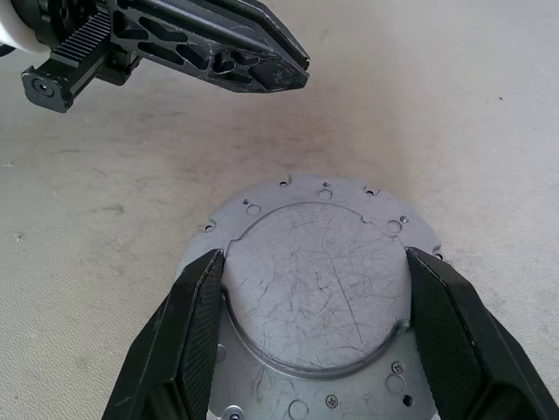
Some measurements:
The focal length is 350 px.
(1) farther from camera: the spot at pixel x=93, y=164 or the grey disc at x=318, y=292?
Solution: I think the spot at pixel x=93, y=164.
(2) I need to know which of the spot at pixel x=419, y=343 and the spot at pixel x=195, y=208 is farther from the camera.
Solution: The more distant is the spot at pixel x=195, y=208.
(3) Relative to the camera, is the spot at pixel x=22, y=218 nearer than the spot at pixel x=287, y=322?
Solution: nope
